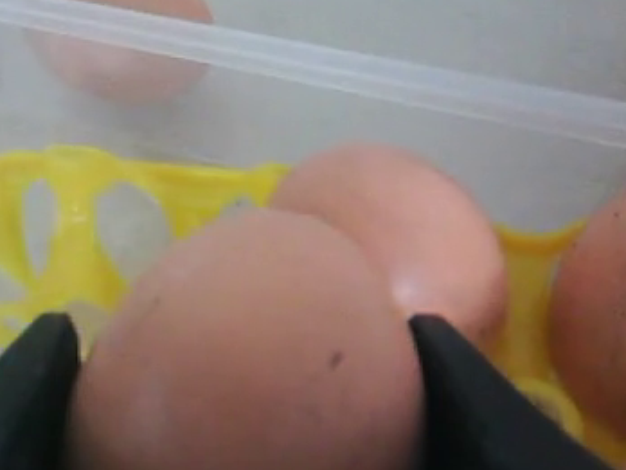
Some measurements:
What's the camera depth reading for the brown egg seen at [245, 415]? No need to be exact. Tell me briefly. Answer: It's about 9 cm away.
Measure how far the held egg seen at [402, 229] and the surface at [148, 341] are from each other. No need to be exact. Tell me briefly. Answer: Close to 6 cm.
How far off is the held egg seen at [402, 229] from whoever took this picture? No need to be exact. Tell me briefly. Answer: The held egg seen at [402, 229] sits about 15 cm away.
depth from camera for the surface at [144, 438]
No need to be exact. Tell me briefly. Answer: Roughly 9 cm from the viewpoint.
